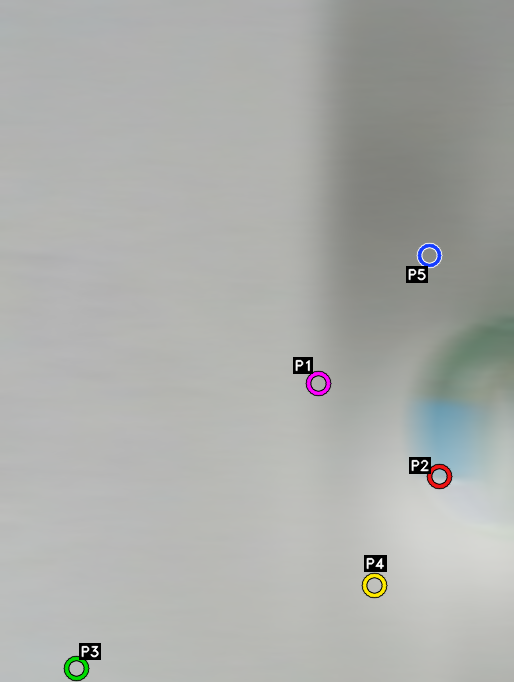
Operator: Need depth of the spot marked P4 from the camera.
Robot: about 0.22 metres
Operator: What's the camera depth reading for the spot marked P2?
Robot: about 0.21 metres
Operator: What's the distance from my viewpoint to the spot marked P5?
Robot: about 0.23 metres
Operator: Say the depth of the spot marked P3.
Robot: about 0.22 metres
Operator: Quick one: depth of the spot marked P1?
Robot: about 0.22 metres
